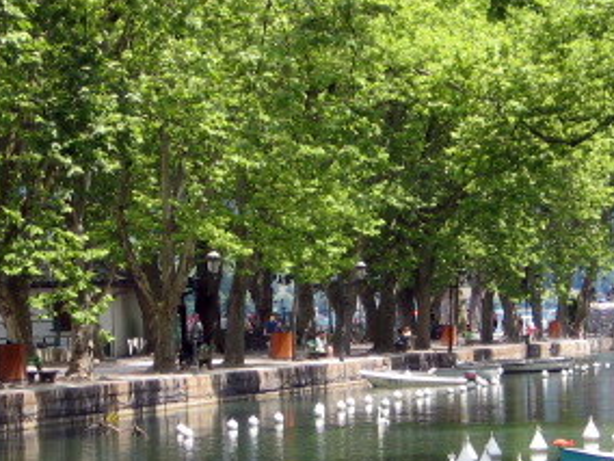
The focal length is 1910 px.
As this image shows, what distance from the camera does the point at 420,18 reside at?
6577cm

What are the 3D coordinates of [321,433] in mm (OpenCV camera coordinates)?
(336, 4884, 45880)

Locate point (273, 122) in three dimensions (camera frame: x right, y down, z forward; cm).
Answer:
(-100, -325, 5779)

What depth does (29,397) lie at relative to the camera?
155 ft

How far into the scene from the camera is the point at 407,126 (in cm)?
7009

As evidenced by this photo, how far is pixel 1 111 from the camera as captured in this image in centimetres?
4362

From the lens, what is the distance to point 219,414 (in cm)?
5291

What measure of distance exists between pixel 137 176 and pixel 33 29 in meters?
19.7

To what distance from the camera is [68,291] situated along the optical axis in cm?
4844

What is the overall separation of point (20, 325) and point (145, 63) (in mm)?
9200

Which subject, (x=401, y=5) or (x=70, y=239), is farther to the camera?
(x=401, y=5)

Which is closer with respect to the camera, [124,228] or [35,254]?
[35,254]

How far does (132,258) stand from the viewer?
189 feet

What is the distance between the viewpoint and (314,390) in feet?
214

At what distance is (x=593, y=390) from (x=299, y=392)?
1103cm

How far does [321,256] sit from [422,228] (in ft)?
38.9

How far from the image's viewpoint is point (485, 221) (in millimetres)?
66164

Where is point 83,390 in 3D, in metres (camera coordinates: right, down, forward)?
(-5.82, 4.17, 49.96)

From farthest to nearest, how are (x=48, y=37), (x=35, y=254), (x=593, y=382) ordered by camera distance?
(x=593, y=382), (x=35, y=254), (x=48, y=37)

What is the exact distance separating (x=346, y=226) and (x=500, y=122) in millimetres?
33288

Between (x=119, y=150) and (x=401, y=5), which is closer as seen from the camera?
(x=119, y=150)

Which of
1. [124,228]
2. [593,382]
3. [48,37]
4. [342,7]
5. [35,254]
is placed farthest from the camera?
[593,382]

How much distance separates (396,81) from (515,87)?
2292cm
